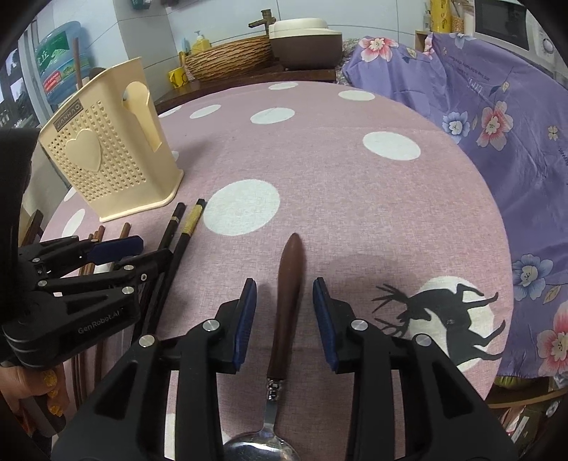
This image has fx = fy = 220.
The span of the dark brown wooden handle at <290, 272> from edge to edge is 1.3 cm.
